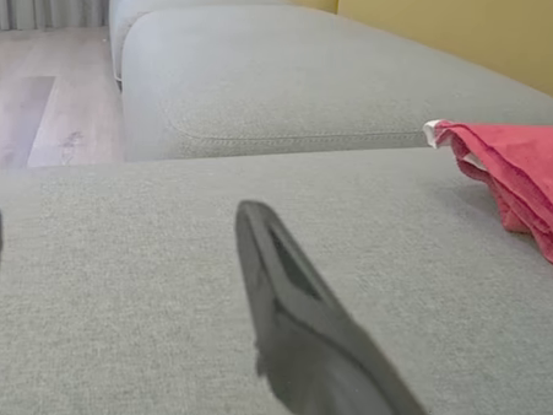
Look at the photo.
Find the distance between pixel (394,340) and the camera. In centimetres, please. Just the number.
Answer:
30.3
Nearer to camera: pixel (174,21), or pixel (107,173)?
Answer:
pixel (107,173)
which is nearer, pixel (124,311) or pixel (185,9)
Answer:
pixel (124,311)
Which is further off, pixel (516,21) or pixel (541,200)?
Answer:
pixel (516,21)
